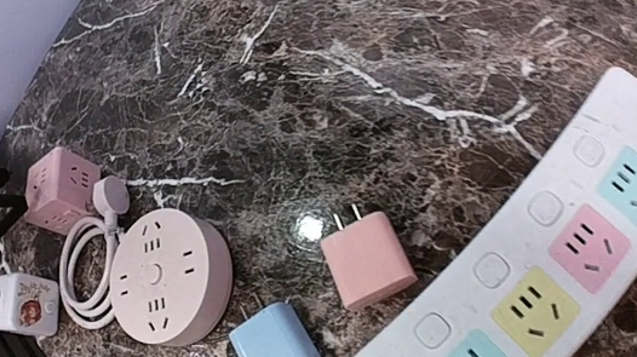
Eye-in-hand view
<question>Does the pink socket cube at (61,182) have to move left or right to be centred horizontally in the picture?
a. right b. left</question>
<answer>a</answer>
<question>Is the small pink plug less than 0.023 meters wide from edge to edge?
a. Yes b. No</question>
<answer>b</answer>
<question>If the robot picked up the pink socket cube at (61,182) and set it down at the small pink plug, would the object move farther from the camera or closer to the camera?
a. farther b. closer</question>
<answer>b</answer>
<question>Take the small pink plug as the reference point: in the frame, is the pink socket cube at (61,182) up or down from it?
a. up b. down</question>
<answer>a</answer>
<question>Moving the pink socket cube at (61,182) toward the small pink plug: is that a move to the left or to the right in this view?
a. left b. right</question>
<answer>b</answer>
